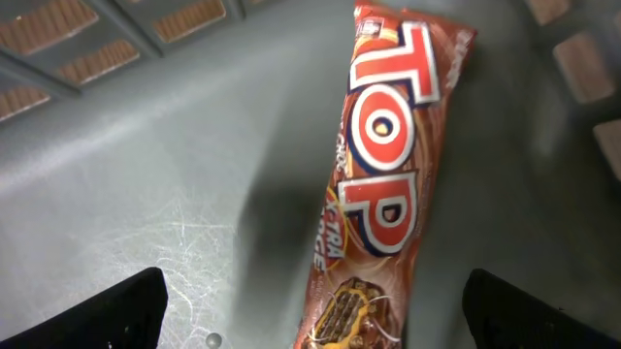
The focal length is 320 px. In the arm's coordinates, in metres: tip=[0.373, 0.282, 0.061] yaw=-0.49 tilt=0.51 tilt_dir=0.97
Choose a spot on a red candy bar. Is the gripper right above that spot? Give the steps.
Red candy bar: at (412, 47)
Going straight down, the gripper lands at: (304, 257)
Gap right in the image ≈ 0.038 m
Gap up in the image ≈ 0.082 m
Image right, in the arm's axes = (cos(yaw), sin(yaw)) = (cos(-0.49), sin(-0.49)) = (0.882, -0.471)
Image up, in the arm's axes = (-sin(yaw), cos(yaw)) = (0.471, 0.882)
Move = gap right · image right + gap up · image up = 0.038 · (0.882, -0.471) + 0.082 · (0.471, 0.882) = (0.072, 0.054) m
New position = tip + move = (0.373, 0.282) + (0.072, 0.054) = (0.445, 0.336) m
Length of the move = √(0.072² + 0.054²) = 0.090 m
Lined up (within 0.02 m)? 0.090 ≥ 0.02, so no
